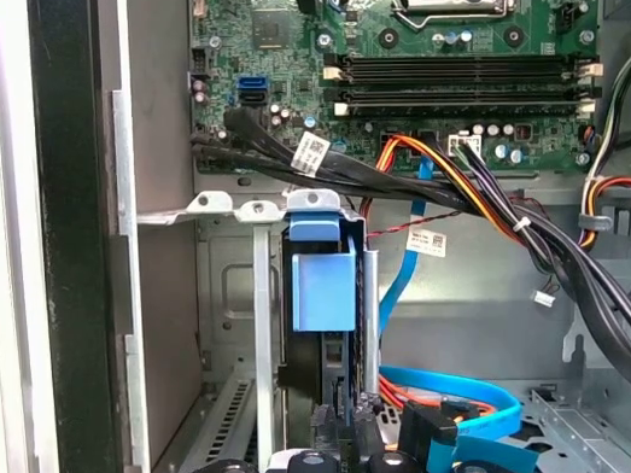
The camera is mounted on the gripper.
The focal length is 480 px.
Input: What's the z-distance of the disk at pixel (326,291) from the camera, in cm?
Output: It's about 16.0 cm away.
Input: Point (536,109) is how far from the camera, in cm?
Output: It's 27.8 cm away.
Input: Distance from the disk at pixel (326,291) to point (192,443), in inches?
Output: Somewhere around 5.2 in.
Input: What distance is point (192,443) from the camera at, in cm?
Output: Around 23.7 cm.
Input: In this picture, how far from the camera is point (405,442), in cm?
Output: Estimated at 12.3 cm.
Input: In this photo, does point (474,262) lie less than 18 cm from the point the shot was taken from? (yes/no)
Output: no
